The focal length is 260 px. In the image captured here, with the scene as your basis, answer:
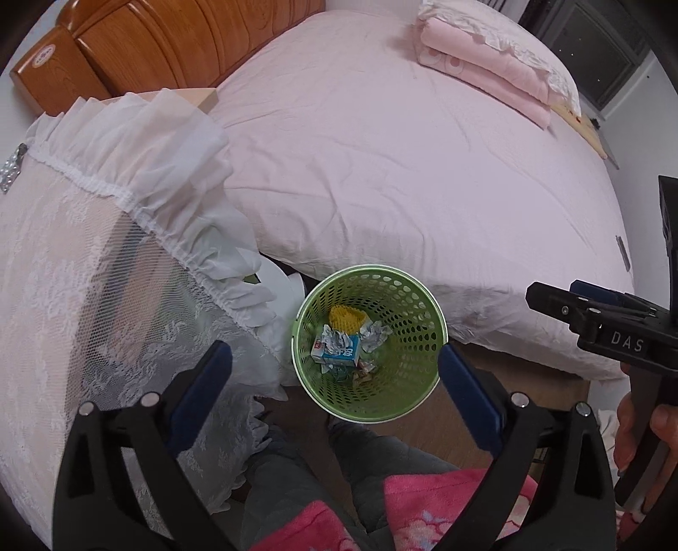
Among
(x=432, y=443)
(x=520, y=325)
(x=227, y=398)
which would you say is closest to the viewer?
(x=227, y=398)

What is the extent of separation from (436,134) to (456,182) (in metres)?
0.166

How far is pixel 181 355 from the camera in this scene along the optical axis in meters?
0.242

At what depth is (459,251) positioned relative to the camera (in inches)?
19.00

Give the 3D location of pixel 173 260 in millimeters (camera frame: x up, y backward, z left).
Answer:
(14, -188, 134)

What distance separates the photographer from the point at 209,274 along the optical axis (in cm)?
22.8

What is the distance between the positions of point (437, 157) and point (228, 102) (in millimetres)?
575

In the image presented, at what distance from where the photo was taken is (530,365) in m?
0.913

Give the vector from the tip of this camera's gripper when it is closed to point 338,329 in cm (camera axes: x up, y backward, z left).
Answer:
(-8.5, -45.1, -0.9)

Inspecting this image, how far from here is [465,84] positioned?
0.712 metres

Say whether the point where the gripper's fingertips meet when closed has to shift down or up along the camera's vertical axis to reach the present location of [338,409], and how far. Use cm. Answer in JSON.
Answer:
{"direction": "down", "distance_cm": 17.3}

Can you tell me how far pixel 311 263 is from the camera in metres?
0.509

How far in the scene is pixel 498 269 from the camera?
1.572 ft

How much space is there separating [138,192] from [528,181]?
2.895 ft

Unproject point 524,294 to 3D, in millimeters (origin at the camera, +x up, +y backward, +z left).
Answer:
(-40, -469, -425)

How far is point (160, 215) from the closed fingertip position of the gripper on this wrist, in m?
0.154

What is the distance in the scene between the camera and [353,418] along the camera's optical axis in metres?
0.365

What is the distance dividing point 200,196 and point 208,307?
125mm

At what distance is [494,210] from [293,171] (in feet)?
1.553

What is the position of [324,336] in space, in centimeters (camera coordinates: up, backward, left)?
(-13.4, -57.3, 2.1)

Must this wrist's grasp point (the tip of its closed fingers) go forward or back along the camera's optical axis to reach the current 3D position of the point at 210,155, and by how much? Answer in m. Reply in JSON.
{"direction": "forward", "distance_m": 0.032}

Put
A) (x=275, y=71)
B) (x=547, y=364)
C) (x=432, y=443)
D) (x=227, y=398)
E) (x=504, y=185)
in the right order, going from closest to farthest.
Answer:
(x=227, y=398)
(x=504, y=185)
(x=275, y=71)
(x=547, y=364)
(x=432, y=443)

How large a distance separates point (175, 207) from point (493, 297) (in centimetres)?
56.7

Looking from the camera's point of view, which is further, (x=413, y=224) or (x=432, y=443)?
(x=432, y=443)

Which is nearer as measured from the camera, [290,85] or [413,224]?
[413,224]

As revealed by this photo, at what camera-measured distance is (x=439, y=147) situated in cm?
57.1

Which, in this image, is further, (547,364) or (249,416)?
(547,364)
